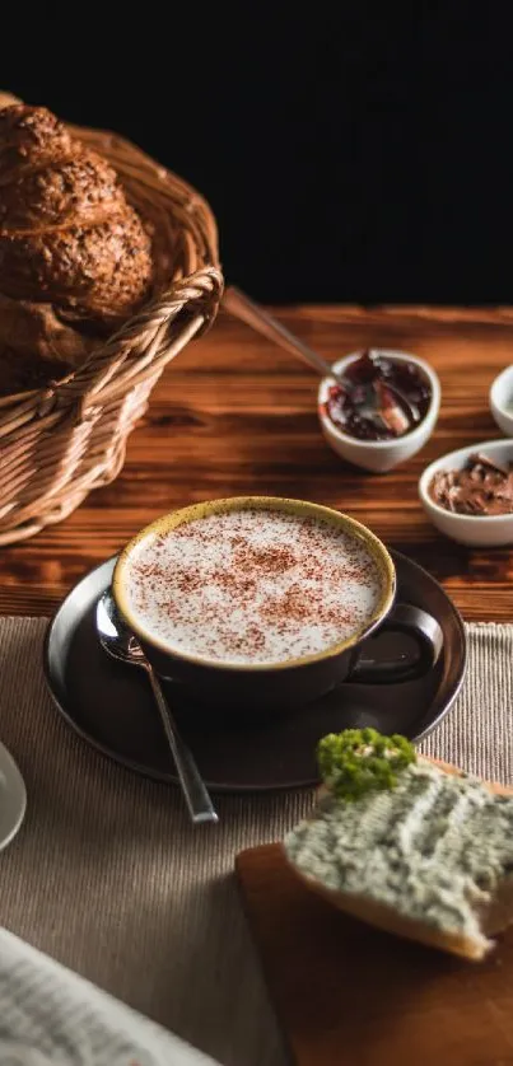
> What's the actual width across the white ceramic bowl at (379,448)?
Best guess: 59mm.
> I'm curious how long the cappuccino cup is.
It's about 124mm long.
> How far is the white ceramic bowl at (379,448) away from the dark brown saucer at (239,735)?
Looks like 225mm.
> Which is closer: the white ceramic bowl at (379,448), the metal spoon at (178,747)?
The nearer one is the metal spoon.
> Need to know how long the dark brown saucer is before moving on.
Somewhere around 152mm.
